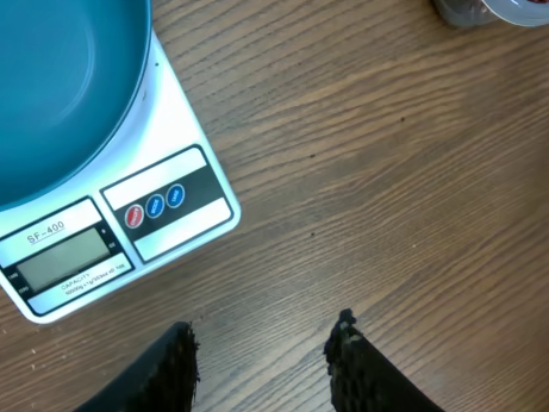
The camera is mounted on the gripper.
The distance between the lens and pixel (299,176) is 28.2 cm.
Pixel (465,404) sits 33.5 cm from the camera.
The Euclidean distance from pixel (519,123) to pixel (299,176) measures 19.1 cm.
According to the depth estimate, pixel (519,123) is 31.6 cm from the camera.
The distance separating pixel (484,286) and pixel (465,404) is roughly 10.6 cm.
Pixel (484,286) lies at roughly 32.6 cm from the camera.
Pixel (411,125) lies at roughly 29.7 cm from the camera.
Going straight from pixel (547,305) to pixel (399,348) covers 14.5 cm.
